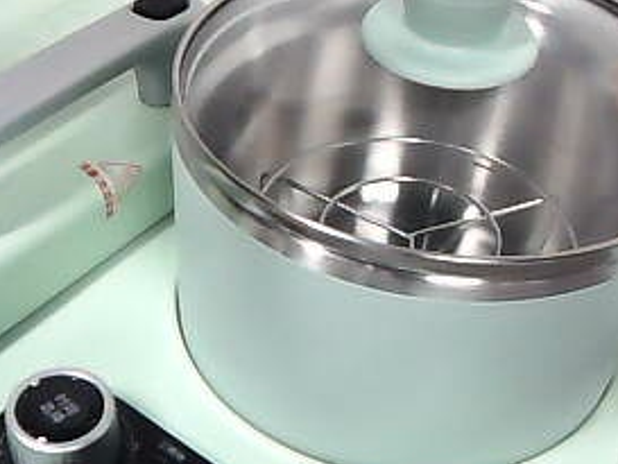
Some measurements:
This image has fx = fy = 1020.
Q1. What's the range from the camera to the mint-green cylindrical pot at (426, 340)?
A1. 27.0 centimeters.

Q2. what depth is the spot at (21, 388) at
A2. 29.7 centimeters.

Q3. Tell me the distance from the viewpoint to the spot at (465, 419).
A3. 29.3 centimeters.

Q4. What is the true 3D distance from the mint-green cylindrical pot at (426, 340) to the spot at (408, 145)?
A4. 10.4 centimeters.

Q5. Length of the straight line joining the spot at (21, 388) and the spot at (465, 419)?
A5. 13.1 centimeters.

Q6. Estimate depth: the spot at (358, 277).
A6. 26.2 centimeters.

